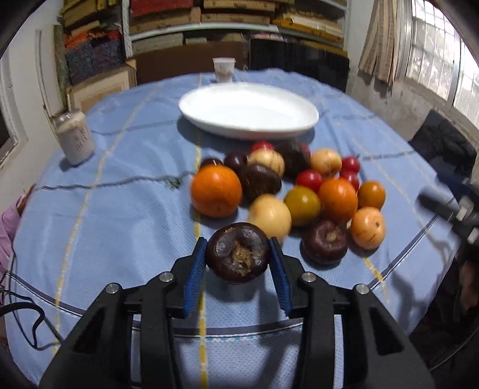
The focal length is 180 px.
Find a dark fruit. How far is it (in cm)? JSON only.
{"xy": [238, 251], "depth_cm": 10.5}
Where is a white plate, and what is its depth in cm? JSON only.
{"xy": [230, 109], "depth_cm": 33.4}
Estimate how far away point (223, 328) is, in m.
0.105
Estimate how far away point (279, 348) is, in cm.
9.3
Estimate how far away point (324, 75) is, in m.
1.237
